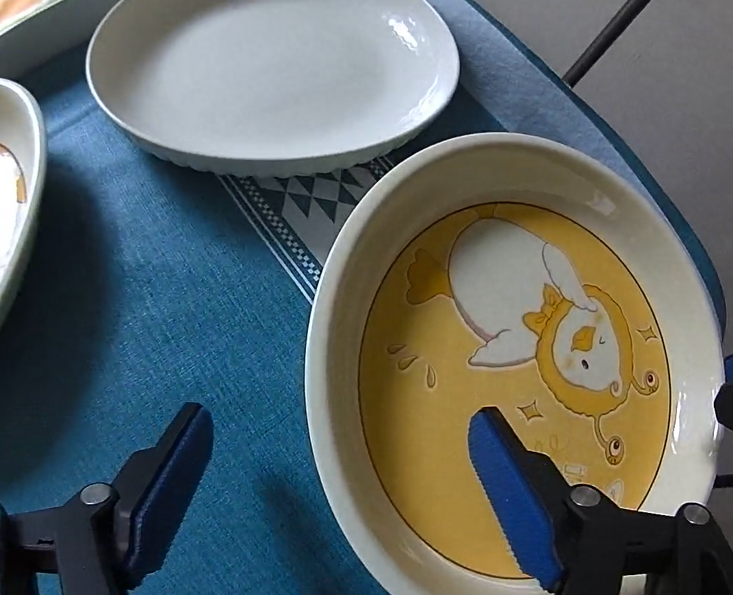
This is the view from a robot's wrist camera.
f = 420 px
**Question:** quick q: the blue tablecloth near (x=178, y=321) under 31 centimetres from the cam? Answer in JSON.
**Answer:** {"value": true}

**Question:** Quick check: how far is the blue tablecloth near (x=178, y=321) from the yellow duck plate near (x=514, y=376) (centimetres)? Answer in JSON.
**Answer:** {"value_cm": 12.4}

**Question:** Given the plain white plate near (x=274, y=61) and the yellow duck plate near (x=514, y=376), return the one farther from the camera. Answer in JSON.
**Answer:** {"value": "plain white plate"}

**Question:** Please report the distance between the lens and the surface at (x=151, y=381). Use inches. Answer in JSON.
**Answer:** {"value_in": 5.1}

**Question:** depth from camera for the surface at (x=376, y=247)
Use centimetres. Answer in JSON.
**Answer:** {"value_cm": 14.0}

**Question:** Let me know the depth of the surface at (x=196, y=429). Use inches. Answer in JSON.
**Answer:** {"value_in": 3.8}

